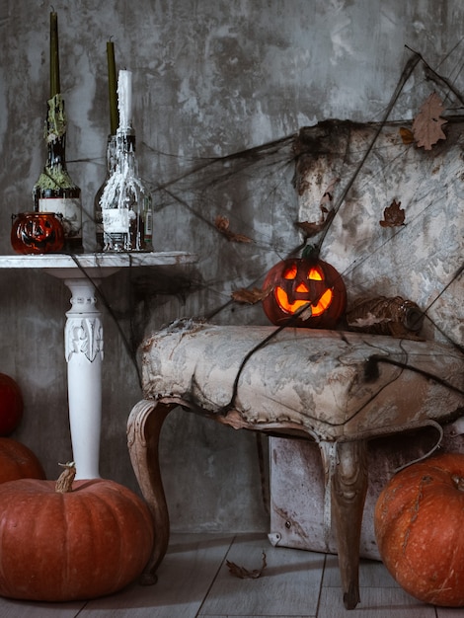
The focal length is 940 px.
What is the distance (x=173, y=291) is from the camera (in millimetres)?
2957

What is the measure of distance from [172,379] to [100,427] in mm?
435

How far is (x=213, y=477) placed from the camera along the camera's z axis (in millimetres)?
2957

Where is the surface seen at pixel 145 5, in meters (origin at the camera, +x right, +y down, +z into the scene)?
(-0.27, -0.95, 2.94)

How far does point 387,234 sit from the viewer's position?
269cm

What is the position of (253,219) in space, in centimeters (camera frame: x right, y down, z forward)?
(7, -28, 293)

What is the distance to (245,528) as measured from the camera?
293 cm

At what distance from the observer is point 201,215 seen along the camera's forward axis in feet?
9.67

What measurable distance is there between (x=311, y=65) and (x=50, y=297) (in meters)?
1.10

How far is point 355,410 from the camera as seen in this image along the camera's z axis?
206cm

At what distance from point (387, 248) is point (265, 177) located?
473mm

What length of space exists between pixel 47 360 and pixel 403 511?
1.34 meters

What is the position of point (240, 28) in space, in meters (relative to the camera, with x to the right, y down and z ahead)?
(0.03, -0.87, 2.90)

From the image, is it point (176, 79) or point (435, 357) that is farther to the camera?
point (176, 79)

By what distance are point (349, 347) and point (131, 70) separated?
1291mm

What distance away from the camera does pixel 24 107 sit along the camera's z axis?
3004 millimetres

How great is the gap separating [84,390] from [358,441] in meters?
0.87

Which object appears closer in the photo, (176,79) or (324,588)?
(324,588)

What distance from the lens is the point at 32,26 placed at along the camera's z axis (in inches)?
118

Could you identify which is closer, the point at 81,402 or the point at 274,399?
the point at 274,399

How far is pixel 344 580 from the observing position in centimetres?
215
